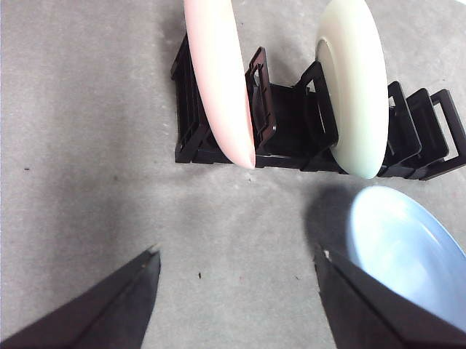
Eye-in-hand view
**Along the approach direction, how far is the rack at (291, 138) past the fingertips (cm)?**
Close to 30.1 cm.

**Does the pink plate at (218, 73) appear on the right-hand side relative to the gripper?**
no

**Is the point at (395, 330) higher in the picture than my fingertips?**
No.

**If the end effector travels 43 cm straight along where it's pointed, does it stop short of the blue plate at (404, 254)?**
no

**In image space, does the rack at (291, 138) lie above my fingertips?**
Yes.

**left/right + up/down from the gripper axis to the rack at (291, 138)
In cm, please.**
In the gripper frame, pointing the fingers straight at the rack at (291, 138) calls for a shift of 6.6 cm right and 3.2 cm down.

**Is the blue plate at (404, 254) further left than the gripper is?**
no

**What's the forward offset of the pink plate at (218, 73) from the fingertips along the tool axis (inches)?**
Something like 5.9 in.

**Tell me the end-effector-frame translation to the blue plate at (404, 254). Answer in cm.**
It's 18.9 cm right, 14.9 cm down and 22.1 cm forward in the gripper's frame.

